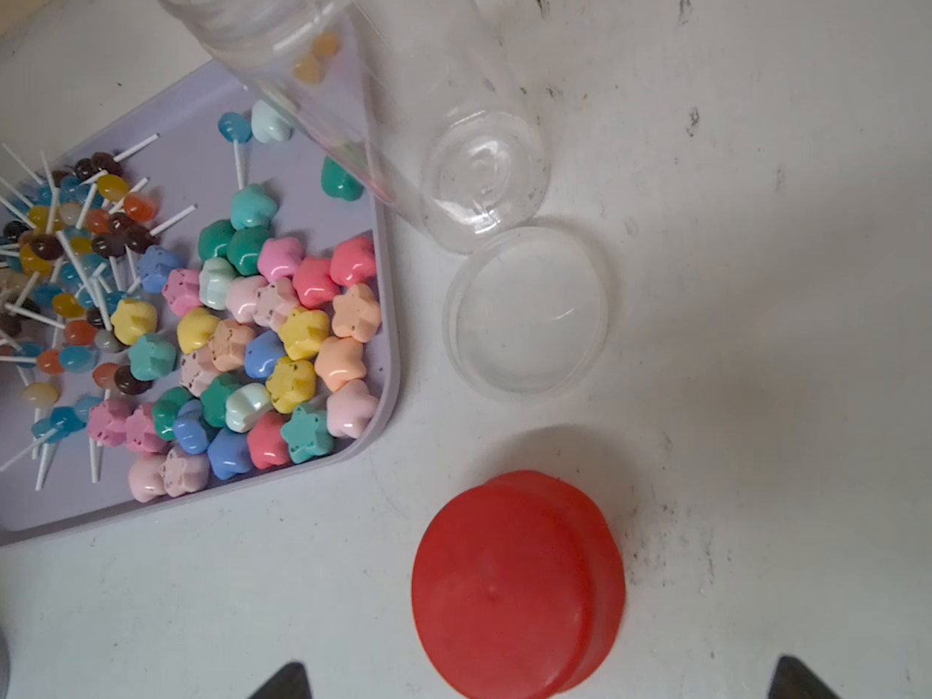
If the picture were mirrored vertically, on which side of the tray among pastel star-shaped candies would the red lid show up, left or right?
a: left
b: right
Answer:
b
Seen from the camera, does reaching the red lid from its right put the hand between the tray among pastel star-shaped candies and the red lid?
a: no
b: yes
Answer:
a
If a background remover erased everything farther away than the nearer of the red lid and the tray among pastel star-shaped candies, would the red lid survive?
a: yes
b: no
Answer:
a
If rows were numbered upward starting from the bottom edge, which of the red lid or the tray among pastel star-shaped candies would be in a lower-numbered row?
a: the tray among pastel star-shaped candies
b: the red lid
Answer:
b
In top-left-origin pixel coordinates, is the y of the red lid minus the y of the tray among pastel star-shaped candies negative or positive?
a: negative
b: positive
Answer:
b
